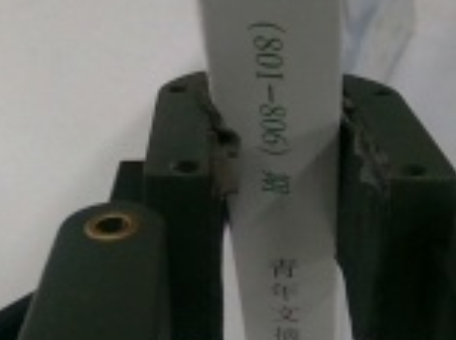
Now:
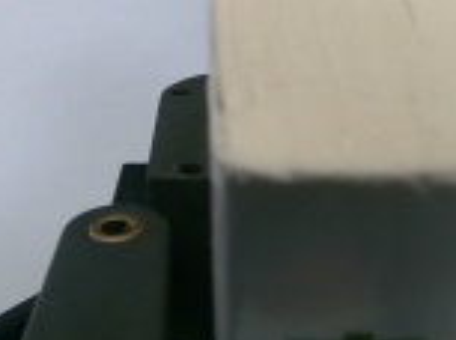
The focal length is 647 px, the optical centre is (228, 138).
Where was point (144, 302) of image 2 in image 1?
on the gripper
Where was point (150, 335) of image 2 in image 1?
on the gripper
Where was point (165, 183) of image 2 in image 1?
on the gripper
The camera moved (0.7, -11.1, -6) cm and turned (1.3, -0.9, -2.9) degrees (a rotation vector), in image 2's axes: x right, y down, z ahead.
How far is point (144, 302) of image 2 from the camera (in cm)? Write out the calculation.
In image 1: it moves with the camera, so can't triangulate
Depth by eye ≈ 6.4 cm
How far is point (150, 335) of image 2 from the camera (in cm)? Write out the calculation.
In image 1: it moves with the camera, so can't triangulate
Depth by eye ≈ 6.0 cm
